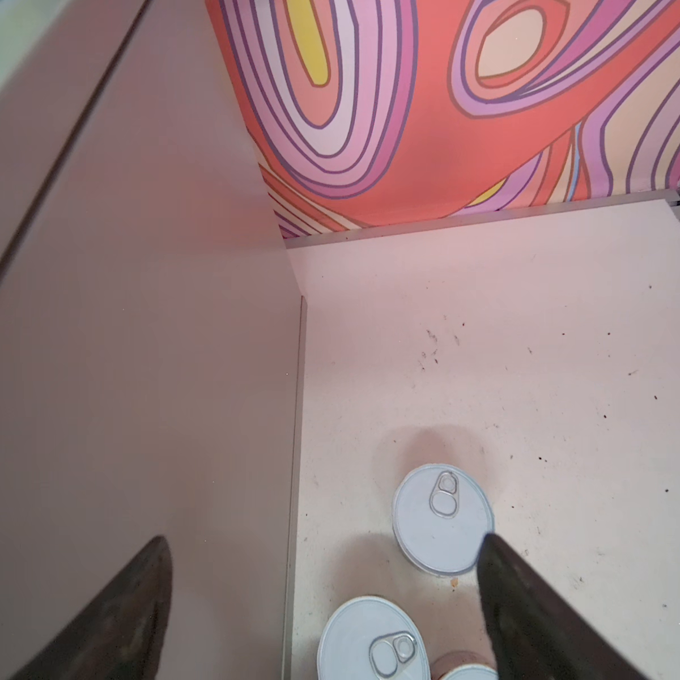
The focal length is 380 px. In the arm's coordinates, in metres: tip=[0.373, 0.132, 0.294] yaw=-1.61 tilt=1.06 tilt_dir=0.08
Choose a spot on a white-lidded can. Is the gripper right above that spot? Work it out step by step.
White-lidded can: pixel (443, 518)
Going straight down, the gripper lands at: (377, 590)
Offset right in the picture: about 0.057 m
Offset up in the picture: about 0.042 m
Picture right, in the arm's axes = (cos(yaw), sin(yaw)) = (cos(-1.61), sin(-1.61)) = (-0.039, -0.999)
Picture up, in the arm's axes = (-sin(yaw), cos(yaw)) = (0.999, -0.039)
Move = offset right * picture right + offset up * picture up = 0.057 * (-0.039, -0.999) + 0.042 * (0.999, -0.039) = (0.040, -0.059) m
Target = tip + move = (0.373, 0.132) + (0.040, -0.059) = (0.413, 0.073) m
Distance to move = sqrt(0.040^2 + (-0.059)^2) = 0.071 m
Lined up (within 0.02 m)? 0.071 >= 0.02, so no
